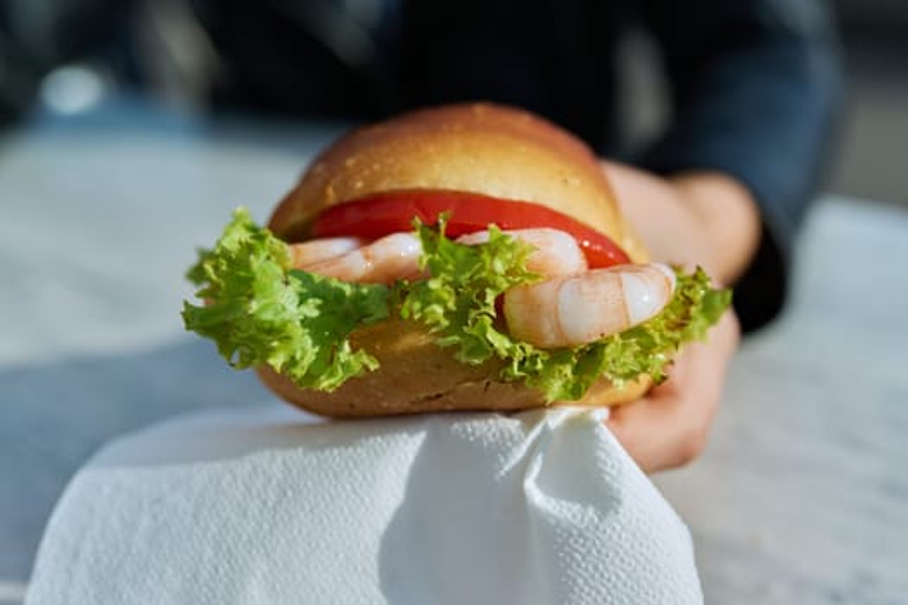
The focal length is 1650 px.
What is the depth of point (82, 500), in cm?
44.9
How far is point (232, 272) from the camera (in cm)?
40.2
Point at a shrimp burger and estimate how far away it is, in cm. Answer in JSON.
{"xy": [448, 275], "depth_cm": 39.5}
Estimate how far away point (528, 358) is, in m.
0.40
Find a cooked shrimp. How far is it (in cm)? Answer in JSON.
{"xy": [587, 305], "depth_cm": 39.2}
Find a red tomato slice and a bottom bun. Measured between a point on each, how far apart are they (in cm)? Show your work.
Red tomato slice: at (460, 218), depth ≈ 41.7 cm
Bottom bun: at (428, 382), depth ≈ 42.0 cm
Difference across the image ≈ 4.3 cm
Depth difference = 42.0 − 41.7 = 0.3 cm
Distance = √(difference across the image² + depth difference²) = √(4.3² + 0.3²) = 4.3 cm
